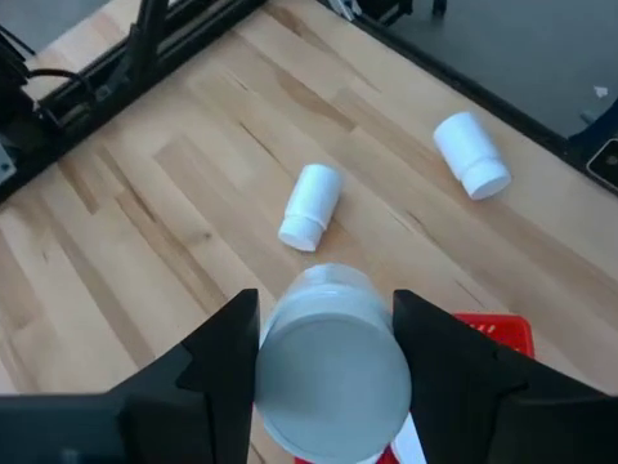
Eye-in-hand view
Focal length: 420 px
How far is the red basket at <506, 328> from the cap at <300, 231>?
0.168 meters

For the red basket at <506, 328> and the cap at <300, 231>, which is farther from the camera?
the cap

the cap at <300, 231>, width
0.035 meters

